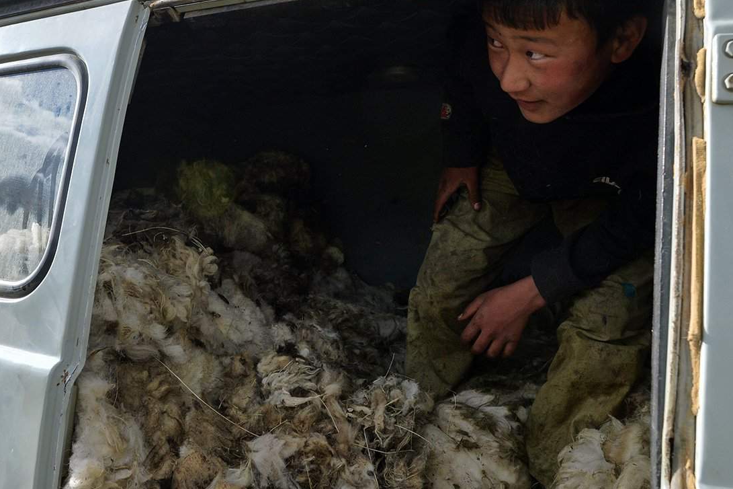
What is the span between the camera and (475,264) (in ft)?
8.35

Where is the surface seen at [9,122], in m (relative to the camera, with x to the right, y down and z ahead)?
(-0.83, -0.28, 1.67)

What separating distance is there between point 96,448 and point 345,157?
7.51ft

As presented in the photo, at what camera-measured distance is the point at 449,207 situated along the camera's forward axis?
108 inches

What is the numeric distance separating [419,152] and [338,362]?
1315mm

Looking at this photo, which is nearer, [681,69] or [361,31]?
[681,69]

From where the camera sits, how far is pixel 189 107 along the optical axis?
9.68 feet

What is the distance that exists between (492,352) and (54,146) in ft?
4.92

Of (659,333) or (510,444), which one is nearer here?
(659,333)

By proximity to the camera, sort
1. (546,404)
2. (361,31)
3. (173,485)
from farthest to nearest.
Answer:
(361,31), (546,404), (173,485)

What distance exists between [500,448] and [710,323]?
117 centimetres

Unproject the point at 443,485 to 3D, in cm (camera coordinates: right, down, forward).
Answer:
(20, 65, 206)

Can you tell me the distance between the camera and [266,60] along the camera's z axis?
2.62 meters

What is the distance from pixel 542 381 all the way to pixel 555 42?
112 centimetres

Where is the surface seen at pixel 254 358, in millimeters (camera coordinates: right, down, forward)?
(-343, 346, 2252)

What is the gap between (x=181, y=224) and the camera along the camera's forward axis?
257 centimetres

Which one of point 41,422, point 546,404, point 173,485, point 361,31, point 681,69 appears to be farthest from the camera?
point 361,31

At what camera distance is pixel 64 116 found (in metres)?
1.55

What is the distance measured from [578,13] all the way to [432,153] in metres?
1.61

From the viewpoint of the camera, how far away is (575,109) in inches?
81.8

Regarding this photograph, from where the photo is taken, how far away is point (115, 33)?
4.94 ft

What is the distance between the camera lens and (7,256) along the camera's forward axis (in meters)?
1.54
